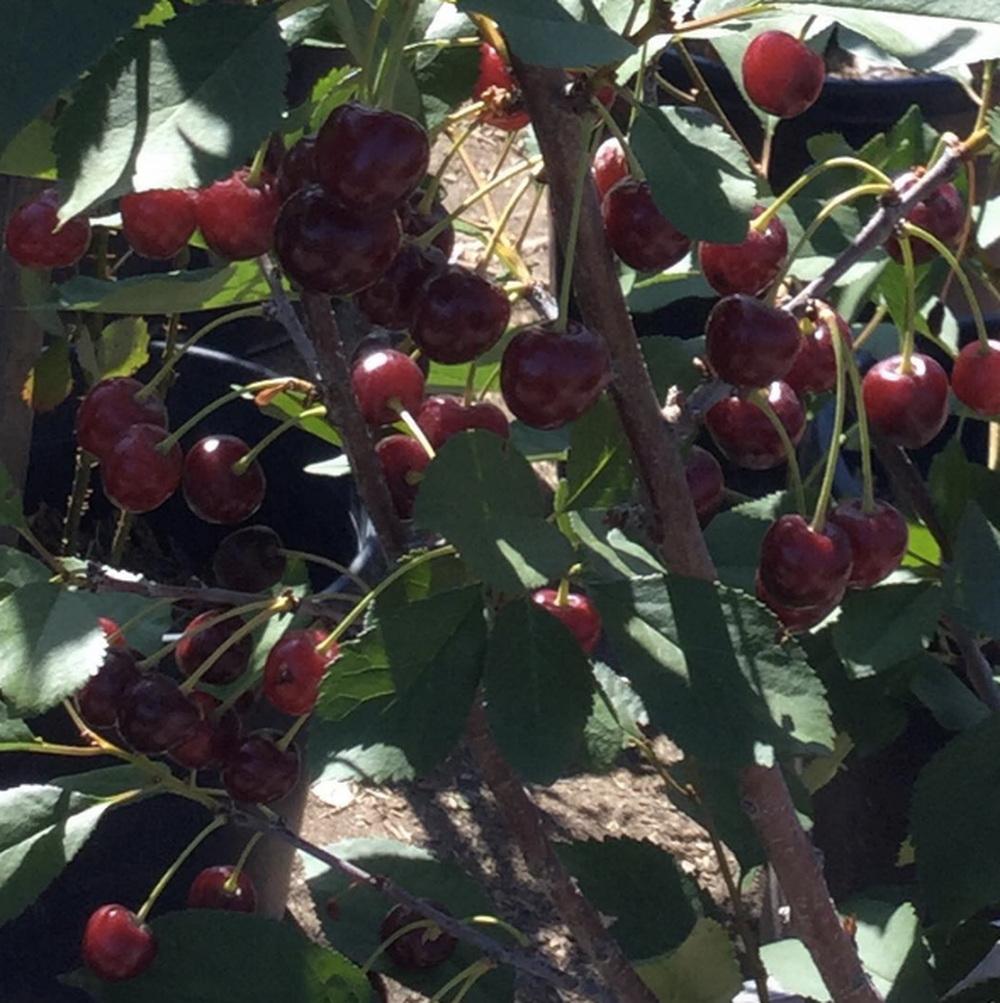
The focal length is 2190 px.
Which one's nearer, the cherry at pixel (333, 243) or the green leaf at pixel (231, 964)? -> the cherry
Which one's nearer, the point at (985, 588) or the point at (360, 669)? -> the point at (360, 669)
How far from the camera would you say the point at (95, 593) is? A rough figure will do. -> 0.45 metres
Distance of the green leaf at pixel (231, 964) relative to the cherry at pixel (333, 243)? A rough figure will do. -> 0.19 metres
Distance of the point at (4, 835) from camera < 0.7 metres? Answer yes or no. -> yes
